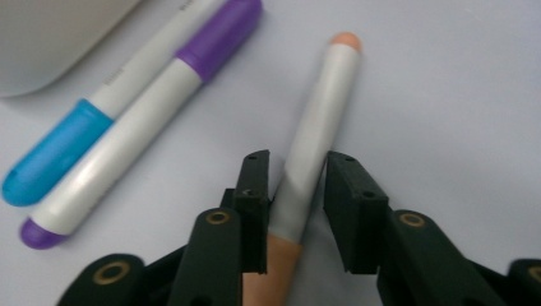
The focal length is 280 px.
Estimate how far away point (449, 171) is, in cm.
11.3
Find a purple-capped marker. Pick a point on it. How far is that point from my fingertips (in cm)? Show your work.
Where the fingertips would meet: at (292, 169), depth ≈ 11.2 cm
Purple-capped marker: at (146, 120), depth ≈ 10.9 cm
Ahead = object depth − fingertip depth = 10.9 − 11.2 = -0.3 cm
Right of the fingertips ≈ -5.8 cm
Down from the fingertips ≈ -1.9 cm
Total distance = √(ahead² + right² + down²) = √((-0.3)² + (-5.8)² + (-1.9)²) = 6.1 cm
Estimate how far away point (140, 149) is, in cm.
11.1
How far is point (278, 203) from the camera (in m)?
0.105
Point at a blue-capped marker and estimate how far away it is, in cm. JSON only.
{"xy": [58, 153], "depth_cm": 10.6}
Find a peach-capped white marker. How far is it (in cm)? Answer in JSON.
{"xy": [319, 115], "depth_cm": 10.9}
